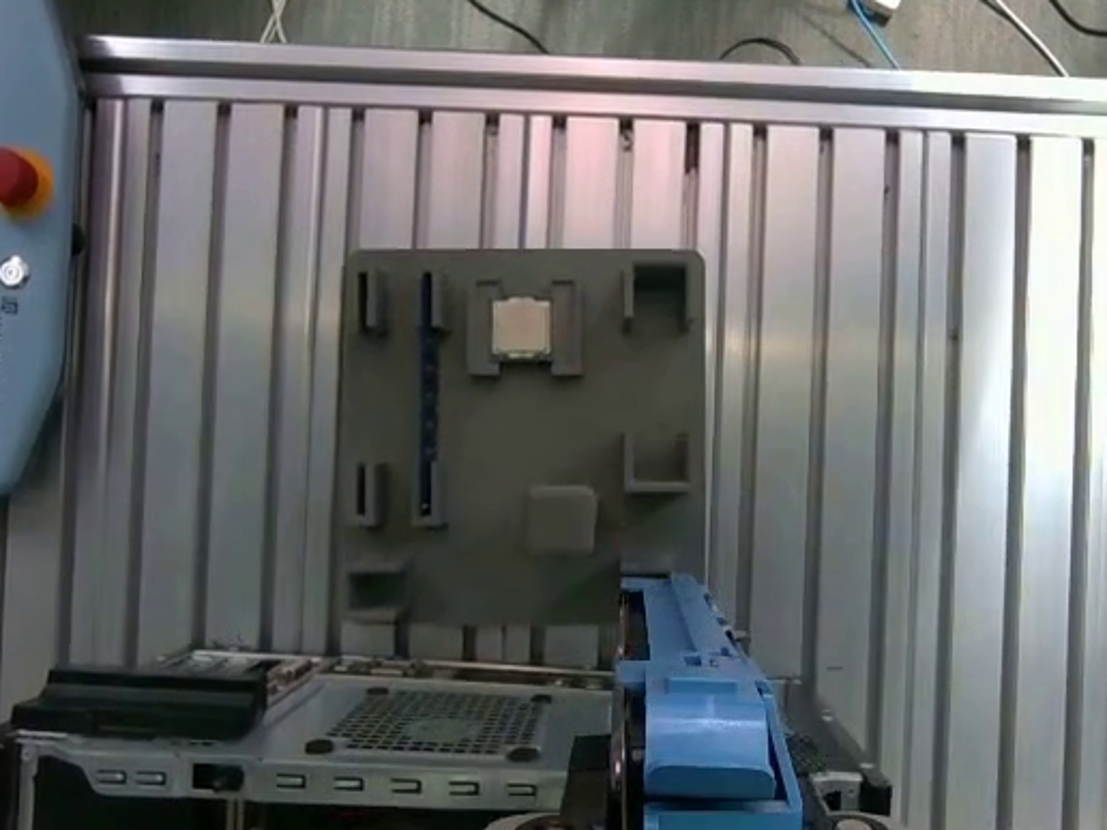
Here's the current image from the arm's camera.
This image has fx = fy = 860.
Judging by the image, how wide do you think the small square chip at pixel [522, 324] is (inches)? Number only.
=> 1.3
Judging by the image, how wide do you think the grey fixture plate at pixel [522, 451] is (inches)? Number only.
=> 8.3
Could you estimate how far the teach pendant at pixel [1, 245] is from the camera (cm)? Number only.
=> 46.4
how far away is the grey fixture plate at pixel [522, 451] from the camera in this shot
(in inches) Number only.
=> 19.3
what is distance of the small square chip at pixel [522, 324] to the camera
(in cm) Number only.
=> 48.2
